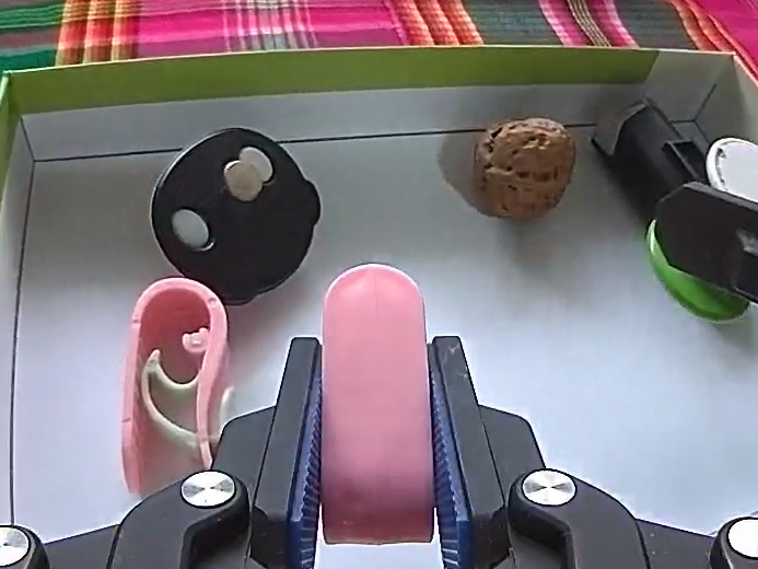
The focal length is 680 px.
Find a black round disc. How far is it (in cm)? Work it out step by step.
Pixel: (242, 251)
Edge pixels: (178, 157), (292, 272)
Apparent span = √((292 - 178)² + (272 - 157)²) = 162 px
True span ≈ 4.0 cm
Depth = focal length × true span / apparent span = 680 × 4.0 / 162 = 16.8 cm
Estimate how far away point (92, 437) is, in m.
0.14
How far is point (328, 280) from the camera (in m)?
0.17
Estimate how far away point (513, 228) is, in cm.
19.5
